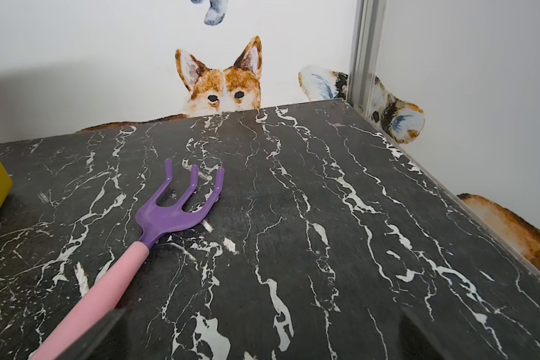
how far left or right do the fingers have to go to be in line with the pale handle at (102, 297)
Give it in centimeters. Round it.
left by 12 centimeters
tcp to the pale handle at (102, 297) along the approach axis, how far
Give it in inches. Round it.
3 inches
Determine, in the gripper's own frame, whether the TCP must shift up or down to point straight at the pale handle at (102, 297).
down
